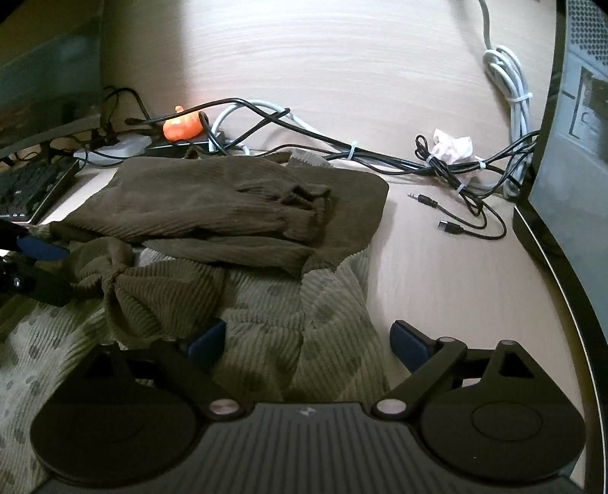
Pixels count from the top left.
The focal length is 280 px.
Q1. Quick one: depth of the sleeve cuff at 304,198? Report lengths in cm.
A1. Estimated at 20.8 cm.

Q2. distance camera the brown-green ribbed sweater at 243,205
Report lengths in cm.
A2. Somewhere near 19.4 cm.

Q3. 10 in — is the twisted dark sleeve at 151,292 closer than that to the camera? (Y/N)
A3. Y

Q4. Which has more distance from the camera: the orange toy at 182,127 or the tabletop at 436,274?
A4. The orange toy.

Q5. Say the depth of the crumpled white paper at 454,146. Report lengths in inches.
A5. It's roughly 10.9 in from the lens.

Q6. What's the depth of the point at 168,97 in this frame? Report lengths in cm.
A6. Looks like 35.1 cm.

